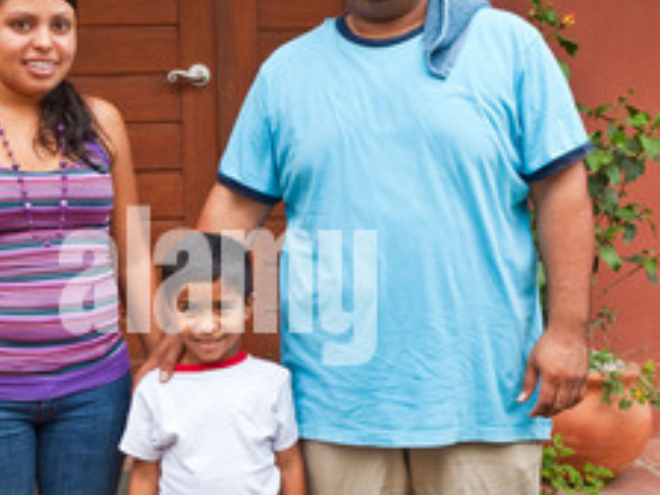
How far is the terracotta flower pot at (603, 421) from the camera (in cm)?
362.5
